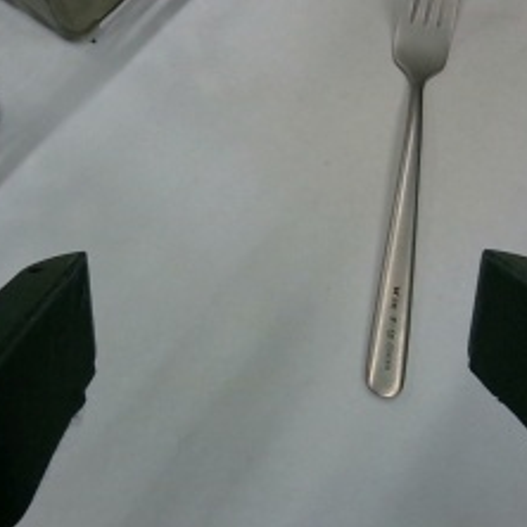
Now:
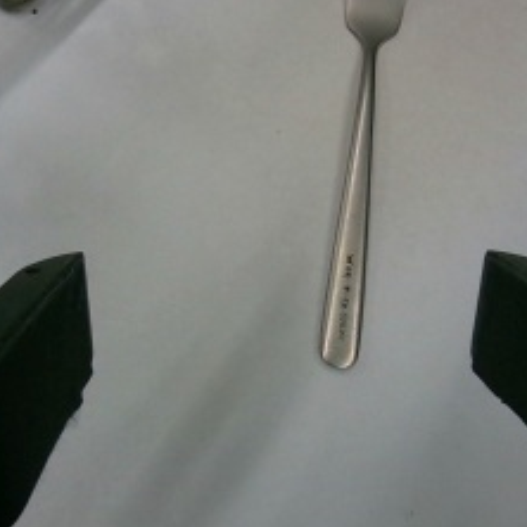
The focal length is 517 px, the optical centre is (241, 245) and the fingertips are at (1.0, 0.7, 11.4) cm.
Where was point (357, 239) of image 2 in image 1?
[403, 272]
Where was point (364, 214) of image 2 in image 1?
[410, 247]
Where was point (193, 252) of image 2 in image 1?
[242, 278]
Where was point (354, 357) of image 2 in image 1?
[399, 386]
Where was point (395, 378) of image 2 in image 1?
[438, 409]
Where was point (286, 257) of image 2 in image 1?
[332, 285]
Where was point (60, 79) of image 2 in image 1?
[117, 107]
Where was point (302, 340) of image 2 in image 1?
[347, 367]
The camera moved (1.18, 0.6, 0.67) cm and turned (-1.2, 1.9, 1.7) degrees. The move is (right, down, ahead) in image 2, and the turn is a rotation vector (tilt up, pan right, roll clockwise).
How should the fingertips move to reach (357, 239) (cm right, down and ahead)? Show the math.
Match in image 1: (403, 272)
Lens distortion: small
With the camera's turn undone = (403, 272) rotated by (1.2, -1.9, -1.7) degrees = (385, 256)
Parallax in x = 385 - 357 = 28 px
Pixels from centre = 385 - 241 = 144 px
Depth = (focal length * move right - pixels from centre * move ahead) / parallax = (517 * 1.18 - 144 * 0.67) / 28 = (610.06 - 96.48) / 28 = 513.58 / 28 = 18.3 cm
Right of the camera = (x - centre x) * depth / focal length = (357 - 241) * 18.3 / 517 = 4.1 cm
Down from the camera = (y - centre y) * depth / focal length = (239 - 245) * 18.3 / 517 = -0.2 cm
From the fingertips = (right, down, depth) - fingertips = (4.1, -0.2, 18.3) - (1.0, 0.7, 11.4) = (3.1, -0.9, 6.9) cm
Between the fingers? no
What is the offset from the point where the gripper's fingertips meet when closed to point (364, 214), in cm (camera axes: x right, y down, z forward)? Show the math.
Match in image 1: (410, 247)
Lens distortion: small
With the camera's turn undone = (410, 247) rotated by (1.2, -1.9, -1.7) degrees = (391, 231)
Parallax in x = 391 - 364 = 27 px
Pixels from centre = 391 - 241 = 150 px
Depth = (focal length * move right - pixels from centre * move ahead) / parallax = (517 * 1.18 - 150 * 0.67) / 27 = (610.06 - 100.5) / 27 = 509.56 / 27 = 18.9 cm
Right of the camera = (x - centre x) * depth / focal length = (364 - 241) * 18.9 / 517 = 4.5 cm
Down from the camera = (y - centre y) * depth / focal length = (214 - 245) * 18.9 / 517 = -1.1 cm
From the fingertips = (right, down, depth) - fingertips = (4.5, -1.1, 18.9) - (1.0, 0.7, 11.4) = (3.5, -1.8, 7.5) cm
Between the fingers? no
